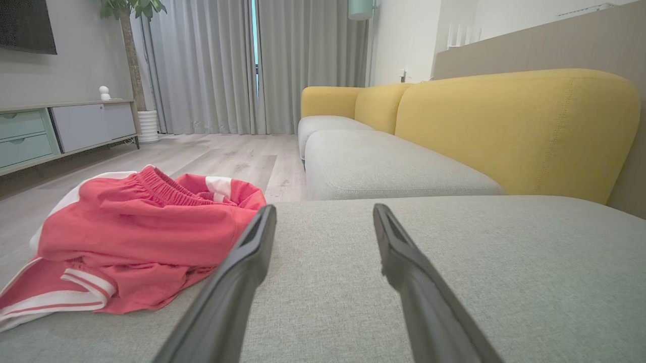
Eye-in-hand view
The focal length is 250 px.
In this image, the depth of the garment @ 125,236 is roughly 21.6 centimeters.
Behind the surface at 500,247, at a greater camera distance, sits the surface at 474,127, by 60.8 centimeters.
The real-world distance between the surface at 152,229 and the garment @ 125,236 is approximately 2.2 centimeters.
